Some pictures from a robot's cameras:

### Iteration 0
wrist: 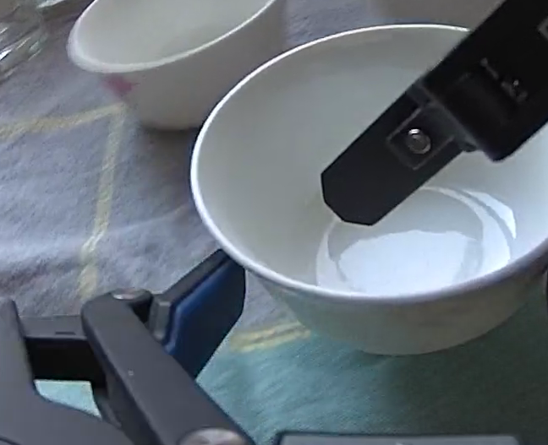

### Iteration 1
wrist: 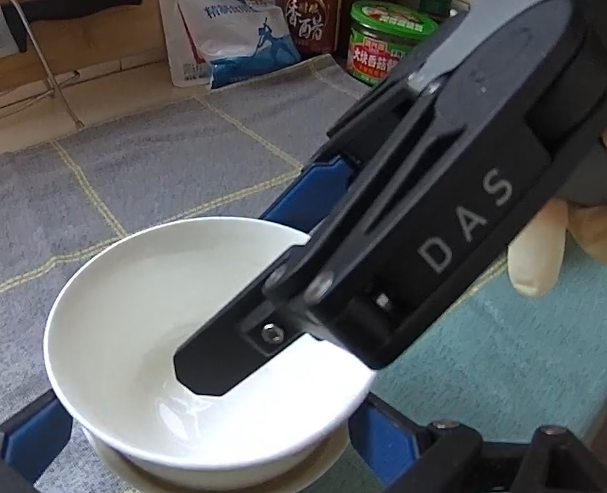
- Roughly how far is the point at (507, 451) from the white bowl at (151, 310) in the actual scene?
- 13.4 centimeters
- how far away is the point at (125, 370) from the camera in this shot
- 16.0 centimeters
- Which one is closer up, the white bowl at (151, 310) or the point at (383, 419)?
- the point at (383, 419)
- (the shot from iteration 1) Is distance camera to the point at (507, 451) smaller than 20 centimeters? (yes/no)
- yes
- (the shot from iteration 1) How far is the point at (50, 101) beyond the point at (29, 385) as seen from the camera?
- 23.9 centimeters
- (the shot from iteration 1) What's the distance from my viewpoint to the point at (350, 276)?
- 8.4 centimeters
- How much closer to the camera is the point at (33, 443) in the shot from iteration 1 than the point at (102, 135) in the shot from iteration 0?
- 21.9 centimeters
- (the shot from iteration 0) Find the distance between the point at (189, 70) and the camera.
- 25.5 centimeters
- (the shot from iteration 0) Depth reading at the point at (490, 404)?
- 18.1 centimeters
